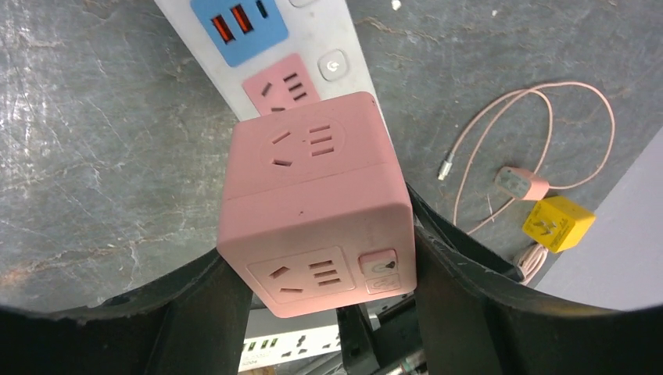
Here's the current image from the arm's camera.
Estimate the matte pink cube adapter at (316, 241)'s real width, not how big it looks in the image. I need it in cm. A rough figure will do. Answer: ~6cm
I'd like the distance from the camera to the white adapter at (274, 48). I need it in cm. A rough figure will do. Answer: ~17cm
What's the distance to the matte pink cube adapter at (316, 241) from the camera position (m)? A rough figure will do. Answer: ~0.10m
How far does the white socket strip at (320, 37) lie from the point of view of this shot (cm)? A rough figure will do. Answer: ~18cm
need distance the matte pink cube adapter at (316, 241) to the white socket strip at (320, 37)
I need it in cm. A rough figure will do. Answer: ~12cm
